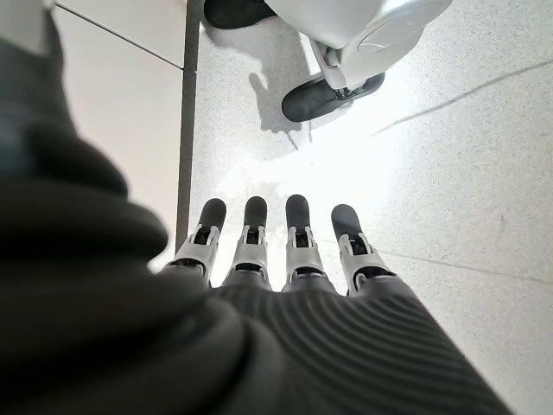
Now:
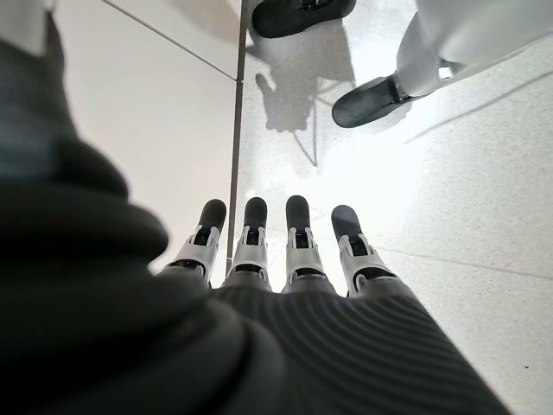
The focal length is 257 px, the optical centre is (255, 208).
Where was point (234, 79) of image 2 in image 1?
[181, 67]
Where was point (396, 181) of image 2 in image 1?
[343, 175]
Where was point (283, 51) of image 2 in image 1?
[236, 43]
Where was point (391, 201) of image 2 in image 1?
[339, 195]
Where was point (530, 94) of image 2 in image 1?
[469, 94]
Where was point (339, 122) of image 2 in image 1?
[289, 116]
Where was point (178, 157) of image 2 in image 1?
[110, 142]
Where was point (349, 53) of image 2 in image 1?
[298, 48]
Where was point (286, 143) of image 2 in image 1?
[239, 135]
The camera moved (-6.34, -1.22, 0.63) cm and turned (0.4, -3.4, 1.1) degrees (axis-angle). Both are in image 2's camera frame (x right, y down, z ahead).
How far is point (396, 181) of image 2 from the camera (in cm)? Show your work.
In image 1: (343, 175)
Lens distortion: small
Corrected for the turn = (343, 175) rotated by (-0.4, 3.4, -1.1) degrees = (360, 174)
Shift in x = 360 - 396 = -36 px
Pixels from centre = 360 - 255 = 105 px
Depth = (focal length · move right - pixels from centre · move ahead) / shift = (257 · (-6.34) - 105 · 0.63) / (-36) = (-1629.38 - 66.15) / (-36) = -1695.53 / (-36) = 47.1 cm
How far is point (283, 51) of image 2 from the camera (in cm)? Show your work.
In image 1: (236, 43)
Lens distortion: small
Corrected for the turn = (236, 43) rotated by (-0.4, 3.4, -1.1) degrees = (248, 46)
Shift in x = 248 - 283 = -35 px
Pixels from centre = 248 - 255 = -7 px
Depth = (focal length · move right - pixels from centre · move ahead) / shift = (257 · (-6.34) - (-7) · 0.63) / (-35) = (-1629.38 - (-4.41)) / (-35) = -1624.97 / (-35) = 46.4 cm
